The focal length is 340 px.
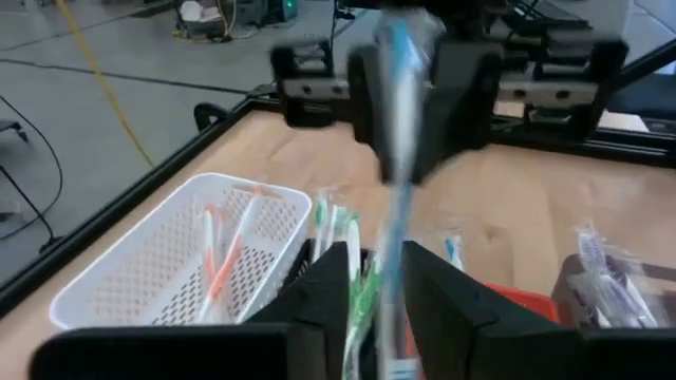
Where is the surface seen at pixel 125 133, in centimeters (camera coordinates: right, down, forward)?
(-154.1, -42.8, 242.3)

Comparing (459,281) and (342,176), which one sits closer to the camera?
(459,281)

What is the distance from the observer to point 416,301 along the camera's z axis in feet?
0.290

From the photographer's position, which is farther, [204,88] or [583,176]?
[204,88]

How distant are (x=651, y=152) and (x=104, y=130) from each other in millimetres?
2953

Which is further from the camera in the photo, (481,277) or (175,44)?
(175,44)

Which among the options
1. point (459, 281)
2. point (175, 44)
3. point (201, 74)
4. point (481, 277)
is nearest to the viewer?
point (459, 281)

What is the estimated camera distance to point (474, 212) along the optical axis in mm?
442

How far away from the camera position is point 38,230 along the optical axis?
5.489 ft

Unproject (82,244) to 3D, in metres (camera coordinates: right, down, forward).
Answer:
(-0.311, 0.061, 0.408)

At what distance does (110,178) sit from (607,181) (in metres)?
2.301

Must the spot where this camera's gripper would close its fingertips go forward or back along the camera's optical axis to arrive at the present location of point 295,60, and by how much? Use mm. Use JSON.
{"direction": "forward", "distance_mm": 99}

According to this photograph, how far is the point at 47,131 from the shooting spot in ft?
8.113

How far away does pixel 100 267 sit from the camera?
11.30 inches

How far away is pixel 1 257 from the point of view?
154.2cm

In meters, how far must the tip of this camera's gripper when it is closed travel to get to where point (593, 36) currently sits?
0.153

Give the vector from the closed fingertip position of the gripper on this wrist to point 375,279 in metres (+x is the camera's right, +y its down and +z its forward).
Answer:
(0.021, 0.057, 0.193)

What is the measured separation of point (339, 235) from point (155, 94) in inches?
126.04

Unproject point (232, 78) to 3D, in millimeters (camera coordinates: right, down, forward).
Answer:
(-999, -1064, 3156)

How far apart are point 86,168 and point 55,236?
0.616 metres

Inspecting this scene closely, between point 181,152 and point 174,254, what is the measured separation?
9.37 inches

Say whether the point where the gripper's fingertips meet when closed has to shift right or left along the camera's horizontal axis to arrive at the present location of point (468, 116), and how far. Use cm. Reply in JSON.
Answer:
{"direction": "right", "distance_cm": 5.6}

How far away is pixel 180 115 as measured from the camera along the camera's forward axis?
261.2 centimetres

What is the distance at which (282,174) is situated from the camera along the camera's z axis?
517 millimetres

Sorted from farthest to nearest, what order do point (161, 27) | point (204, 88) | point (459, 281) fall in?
point (161, 27) > point (204, 88) > point (459, 281)

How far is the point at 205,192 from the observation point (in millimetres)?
381

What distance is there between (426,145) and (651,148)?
1.899 ft
